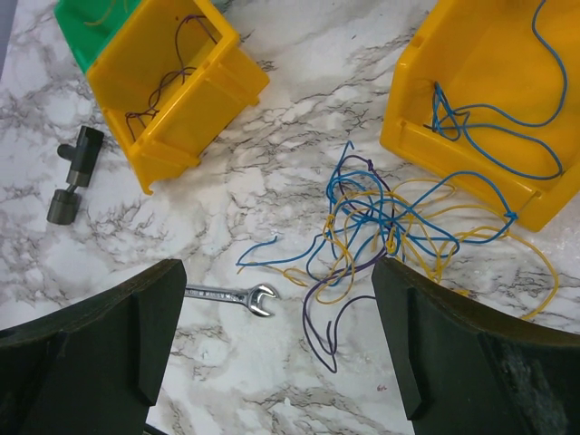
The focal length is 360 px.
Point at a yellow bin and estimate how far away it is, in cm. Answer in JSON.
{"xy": [198, 100], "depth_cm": 31.2}
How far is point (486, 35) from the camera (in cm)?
26.7
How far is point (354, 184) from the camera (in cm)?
30.0
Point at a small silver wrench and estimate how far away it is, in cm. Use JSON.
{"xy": [250, 298], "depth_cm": 32.6}
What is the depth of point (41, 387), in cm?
6.5
